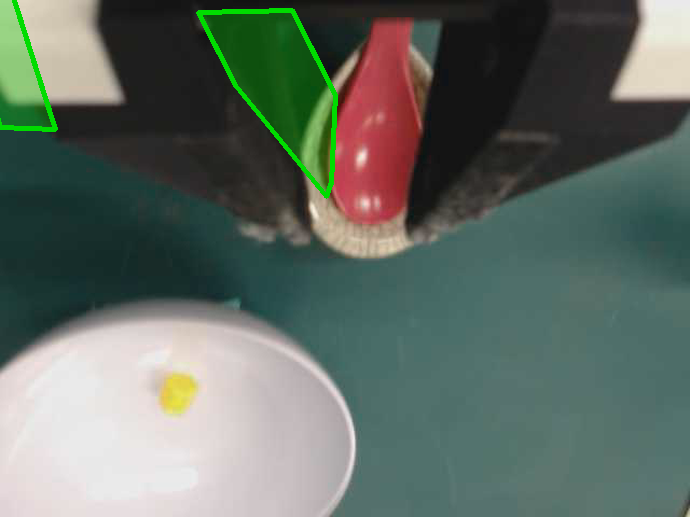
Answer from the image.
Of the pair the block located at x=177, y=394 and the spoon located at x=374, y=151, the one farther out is the block.
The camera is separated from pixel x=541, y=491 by 436 millimeters.
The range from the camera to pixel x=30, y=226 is 283 millimeters.
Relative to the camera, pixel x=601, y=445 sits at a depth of 421 millimeters.
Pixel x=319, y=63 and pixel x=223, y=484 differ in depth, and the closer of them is pixel x=319, y=63.
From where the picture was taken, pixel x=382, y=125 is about 260 millimeters away.
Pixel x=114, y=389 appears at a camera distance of 317 millimeters.
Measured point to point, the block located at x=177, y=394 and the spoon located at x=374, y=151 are 140 millimeters apart.
